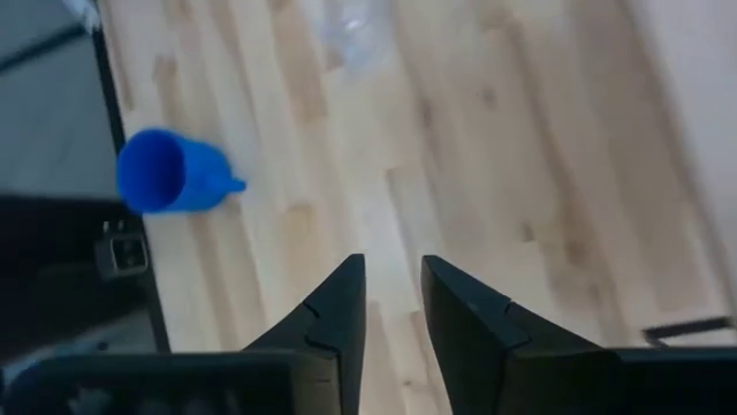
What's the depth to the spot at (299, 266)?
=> About 43.0 cm.
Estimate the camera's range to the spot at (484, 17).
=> About 39.5 cm.
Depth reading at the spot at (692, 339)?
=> About 34.2 cm.
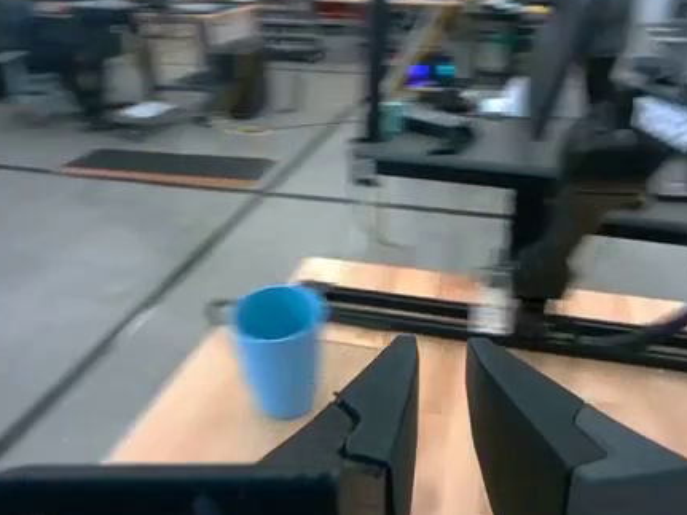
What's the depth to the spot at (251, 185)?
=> About 339.0 cm.
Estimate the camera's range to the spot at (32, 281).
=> About 249.9 cm.
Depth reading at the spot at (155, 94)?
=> About 490.3 cm.
